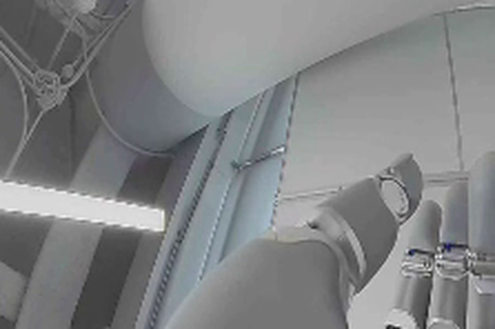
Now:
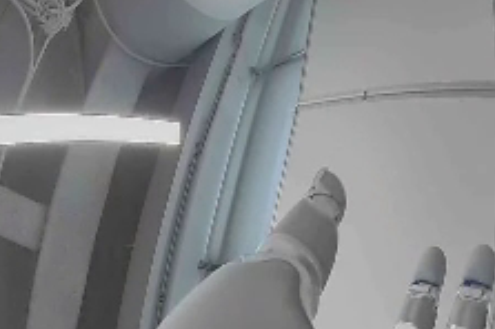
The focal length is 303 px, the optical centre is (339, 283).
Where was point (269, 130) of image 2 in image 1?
[248, 224]
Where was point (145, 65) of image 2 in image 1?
[132, 152]
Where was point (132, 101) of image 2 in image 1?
[117, 186]
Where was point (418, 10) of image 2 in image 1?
[387, 110]
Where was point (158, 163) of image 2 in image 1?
[140, 249]
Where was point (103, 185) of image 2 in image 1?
[84, 265]
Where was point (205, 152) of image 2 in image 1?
[186, 239]
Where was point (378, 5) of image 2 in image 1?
[350, 107]
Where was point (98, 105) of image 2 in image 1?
[85, 186]
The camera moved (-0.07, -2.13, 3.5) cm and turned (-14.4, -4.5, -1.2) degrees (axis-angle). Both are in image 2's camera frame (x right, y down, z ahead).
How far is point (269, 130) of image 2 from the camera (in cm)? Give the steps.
Same point in image 1: (248, 224)
Lens distortion: too large to triangulate
Estimated depth ≈ 178.3 cm
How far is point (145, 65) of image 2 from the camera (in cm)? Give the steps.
Same point in image 1: (132, 152)
Lens distortion: too large to triangulate
Estimated depth ≈ 171.6 cm
